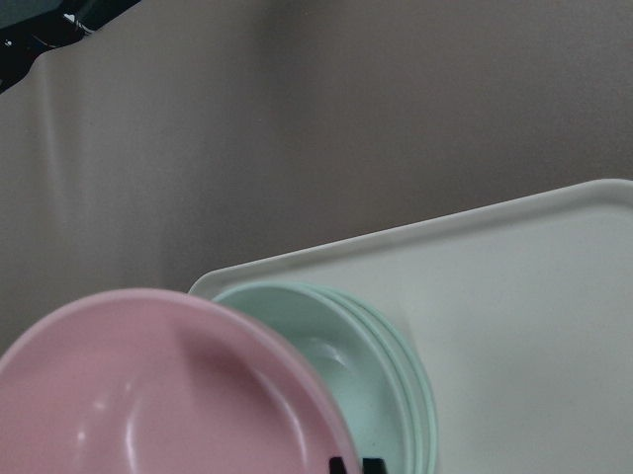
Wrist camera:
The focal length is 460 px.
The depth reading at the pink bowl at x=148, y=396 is 19.4 cm.
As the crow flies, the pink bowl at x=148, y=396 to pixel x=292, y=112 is 21.1 cm.
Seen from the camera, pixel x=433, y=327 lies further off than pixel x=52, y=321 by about 7.9 cm.
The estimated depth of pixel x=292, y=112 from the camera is 32.5 cm.
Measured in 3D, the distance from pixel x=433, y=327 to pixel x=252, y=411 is 11.9 cm.
